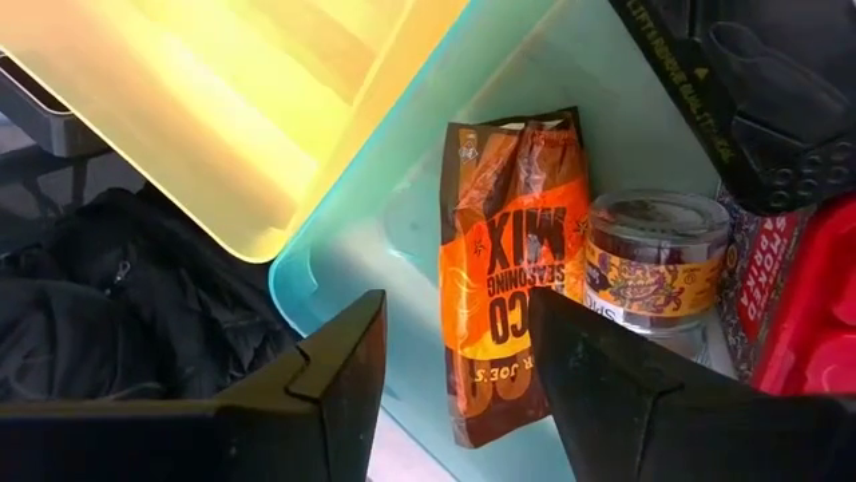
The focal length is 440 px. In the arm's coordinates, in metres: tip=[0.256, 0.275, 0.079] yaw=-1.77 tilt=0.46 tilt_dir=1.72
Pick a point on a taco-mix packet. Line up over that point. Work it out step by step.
Taco-mix packet: pixel (515, 268)
Where the gripper would land: (507, 247)
Offset right in the image: about 0.004 m
Offset up in the image: about -0.007 m
Image right, in the arm's axes = (cos(yaw), sin(yaw)) = (cos(-1.77), sin(-1.77)) = (-0.198, -0.980)
Image up, in the arm's axes = (-sin(yaw), cos(yaw)) = (0.980, -0.198)
Move = offset right * image right + offset up * image up = 0.004 * (-0.198, -0.980) + (-0.007) * (0.980, -0.198) = (-0.008, -0.003) m
New position = tip + move = (0.256, 0.275) + (-0.008, -0.003) = (0.248, 0.272) m
Length of the move = sqrt((-0.008)^2 + (-0.003)^2) = 0.009 m
Lined up before moving (within 0.02 m)? 0.009 < 0.02, so yes
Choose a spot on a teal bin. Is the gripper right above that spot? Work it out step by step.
Teal bin: pixel (351, 273)
Where the gripper would land: (507, 247)
Offset right in the image: about -0.088 m
Offset up in the image: about -0.058 m
Image right, in the arm's axes = (cos(yaw), sin(yaw)) = (cos(-1.77), sin(-1.77)) = (-0.198, -0.980)
Image up, in the arm's axes = (-sin(yaw), cos(yaw)) = (0.980, -0.198)
Move = offset right * image right + offset up * image up = -0.088 * (-0.198, -0.980) + (-0.058) * (0.980, -0.198) = (-0.039, 0.098) m
New position = tip + move = (0.256, 0.275) + (-0.039, 0.098) = (0.217, 0.373) m
Length of the move = sqrt((-0.039)^2 + 0.098^2) = 0.105 m
Lined up (within 0.02 m)? 0.105 >= 0.02, so no
